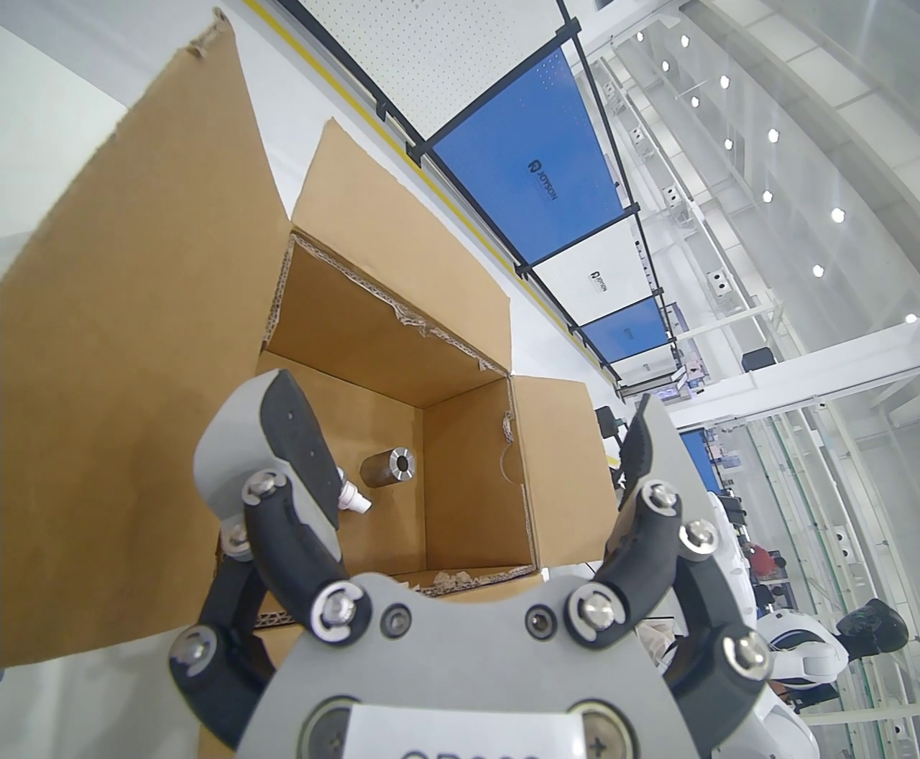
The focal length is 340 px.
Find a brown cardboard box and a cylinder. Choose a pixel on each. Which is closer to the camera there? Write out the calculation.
Brown cardboard box: pixel (378, 301), depth ≈ 29.5 cm
Cylinder: pixel (388, 467), depth ≈ 36.6 cm
Comparison: 29.5 < 36.6
Closer: brown cardboard box
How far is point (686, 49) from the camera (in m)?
5.033
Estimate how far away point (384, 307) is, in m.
0.304
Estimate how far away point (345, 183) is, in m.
0.272
